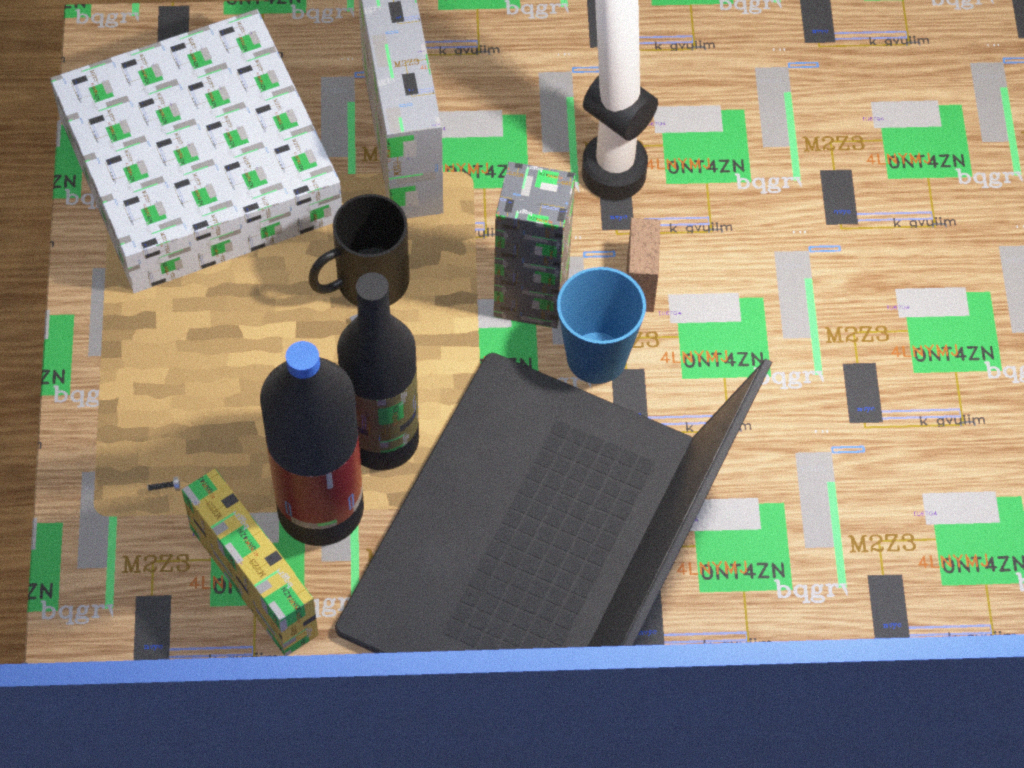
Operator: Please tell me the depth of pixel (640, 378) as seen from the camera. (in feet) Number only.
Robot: 8.4
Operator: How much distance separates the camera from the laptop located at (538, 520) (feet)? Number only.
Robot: 8.1
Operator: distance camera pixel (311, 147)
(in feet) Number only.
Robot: 8.6
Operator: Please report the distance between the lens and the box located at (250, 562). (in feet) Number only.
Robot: 7.8
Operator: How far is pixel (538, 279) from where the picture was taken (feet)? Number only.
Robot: 8.3
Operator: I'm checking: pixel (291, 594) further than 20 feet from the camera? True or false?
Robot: false
